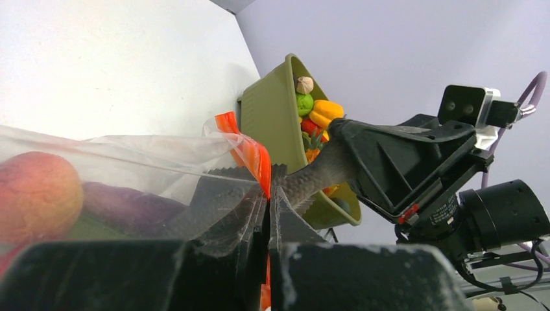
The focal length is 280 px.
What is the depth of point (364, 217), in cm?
88.0
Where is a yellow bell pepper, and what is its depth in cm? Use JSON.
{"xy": [327, 111], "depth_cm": 72.5}
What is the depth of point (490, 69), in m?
0.697
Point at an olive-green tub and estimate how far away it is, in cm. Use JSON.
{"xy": [270, 123], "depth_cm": 55.1}
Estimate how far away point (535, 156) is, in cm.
68.8
